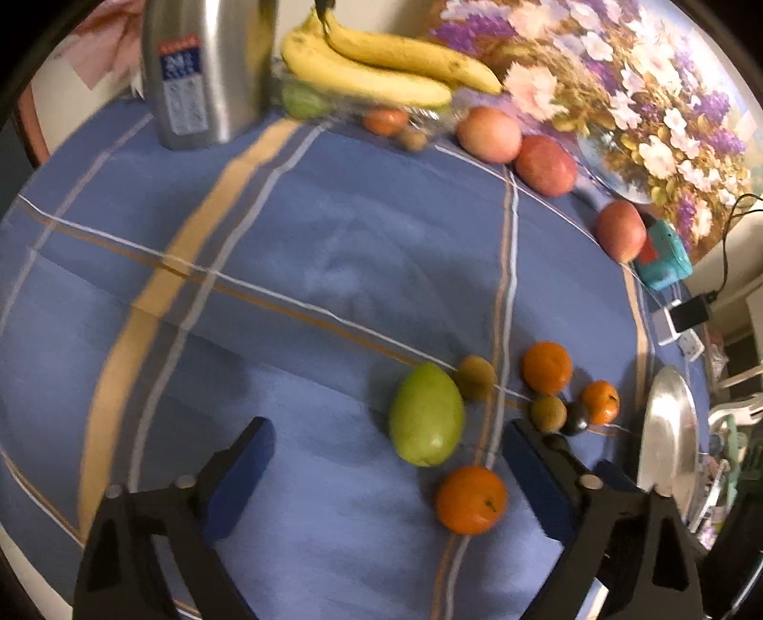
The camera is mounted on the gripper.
Input: Any idea how wide the green mango at pixel 427,408 is? Use a full sentence.
Output: The width across the green mango at pixel 427,408 works out to 3.8 cm.
